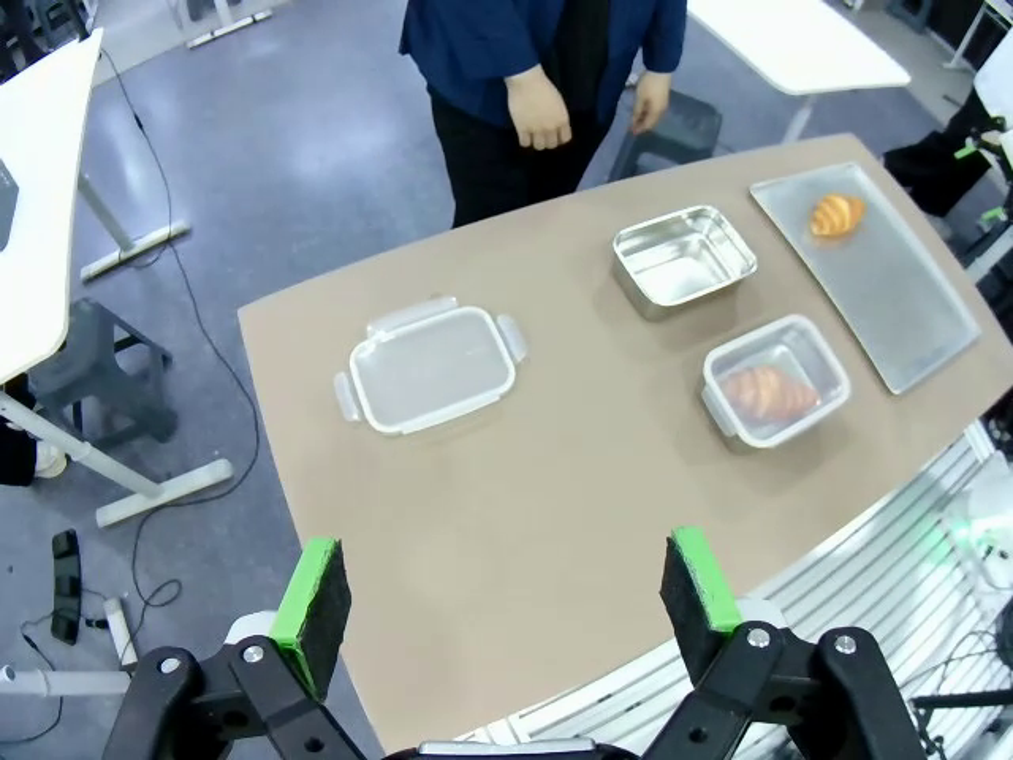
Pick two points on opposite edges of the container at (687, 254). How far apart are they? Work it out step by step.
Real size: about 12.3 cm
Edges: (661, 217), (700, 297)
Size in the image = sqrt((700 - 661)^2 + (297 - 217)^2) = 89 px
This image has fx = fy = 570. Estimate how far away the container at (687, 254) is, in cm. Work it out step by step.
Depth = focal length * real size / size in the image = 570 * 12.3 / 89 = 78.8 cm
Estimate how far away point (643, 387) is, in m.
0.699
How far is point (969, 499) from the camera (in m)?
0.768
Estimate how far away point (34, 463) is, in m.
1.414
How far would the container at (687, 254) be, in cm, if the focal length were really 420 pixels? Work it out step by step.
Depth = focal length * real size / size in the image = 420 * 12.3 / 89 = 58.0 cm
